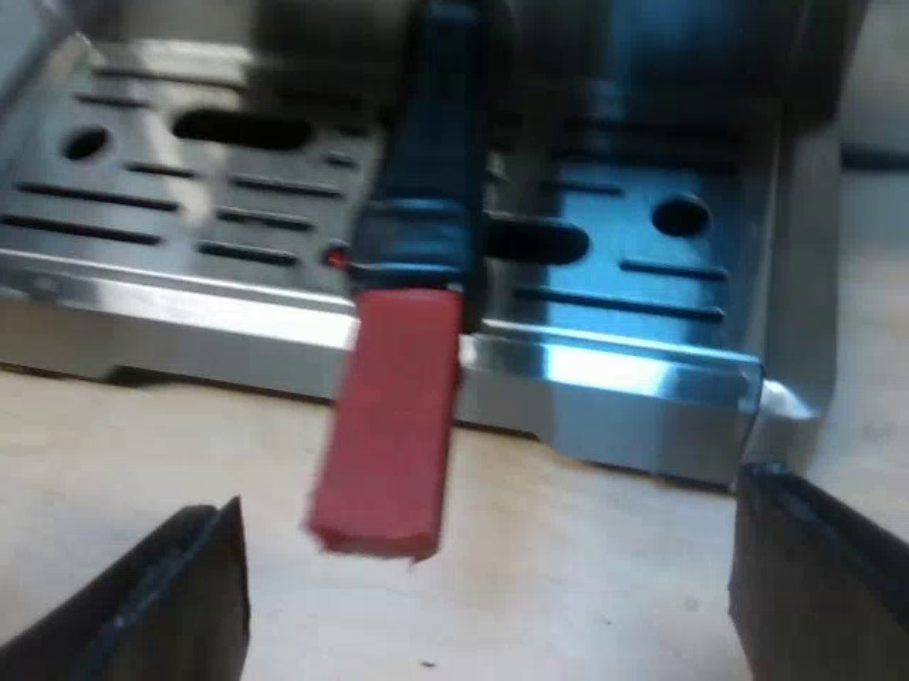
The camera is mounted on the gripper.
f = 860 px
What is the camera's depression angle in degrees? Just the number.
56
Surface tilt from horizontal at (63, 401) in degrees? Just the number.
0
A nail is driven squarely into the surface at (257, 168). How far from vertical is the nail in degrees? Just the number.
1
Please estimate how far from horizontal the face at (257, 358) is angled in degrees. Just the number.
80
